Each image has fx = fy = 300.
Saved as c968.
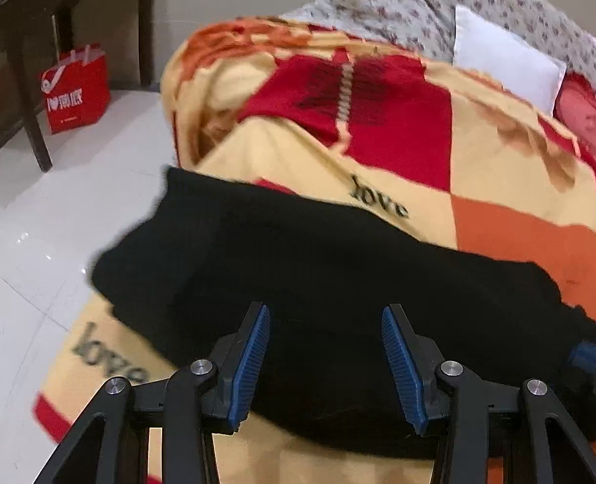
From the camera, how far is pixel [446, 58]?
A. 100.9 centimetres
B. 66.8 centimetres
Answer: B
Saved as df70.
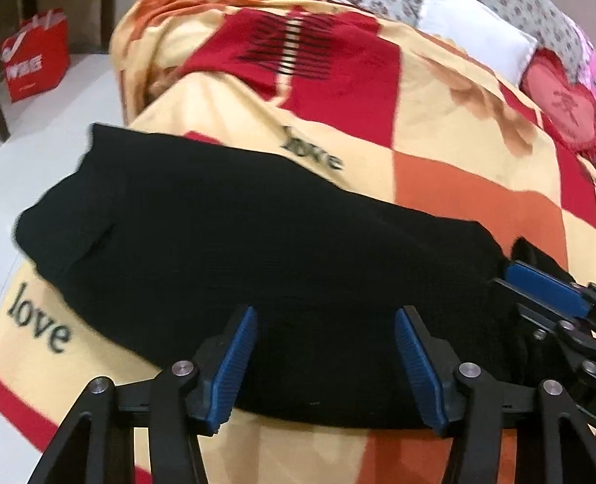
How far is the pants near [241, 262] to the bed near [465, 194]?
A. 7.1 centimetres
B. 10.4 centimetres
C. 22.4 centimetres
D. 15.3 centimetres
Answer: C
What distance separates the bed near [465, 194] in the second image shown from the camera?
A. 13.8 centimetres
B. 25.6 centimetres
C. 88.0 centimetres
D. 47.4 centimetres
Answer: B
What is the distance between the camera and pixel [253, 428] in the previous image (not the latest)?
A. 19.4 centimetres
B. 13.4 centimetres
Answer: B
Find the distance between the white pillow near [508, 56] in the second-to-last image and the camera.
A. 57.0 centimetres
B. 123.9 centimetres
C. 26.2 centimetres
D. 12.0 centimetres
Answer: A
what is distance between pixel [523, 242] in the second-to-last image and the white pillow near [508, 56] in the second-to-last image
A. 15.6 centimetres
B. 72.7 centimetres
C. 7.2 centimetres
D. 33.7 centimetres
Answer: B
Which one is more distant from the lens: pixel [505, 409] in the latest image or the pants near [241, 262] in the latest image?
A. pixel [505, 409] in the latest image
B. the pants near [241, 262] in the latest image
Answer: B
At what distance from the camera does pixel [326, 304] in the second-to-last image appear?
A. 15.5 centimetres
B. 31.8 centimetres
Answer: A
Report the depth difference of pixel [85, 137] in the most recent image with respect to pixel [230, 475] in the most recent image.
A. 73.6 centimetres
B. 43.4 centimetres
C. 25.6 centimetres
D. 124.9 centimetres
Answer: A
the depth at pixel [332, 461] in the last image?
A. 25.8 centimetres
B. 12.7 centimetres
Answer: B
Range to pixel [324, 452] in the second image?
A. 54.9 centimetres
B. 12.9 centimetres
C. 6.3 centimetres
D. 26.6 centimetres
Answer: B
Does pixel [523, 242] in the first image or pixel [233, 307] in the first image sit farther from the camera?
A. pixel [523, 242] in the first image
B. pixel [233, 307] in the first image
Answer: A
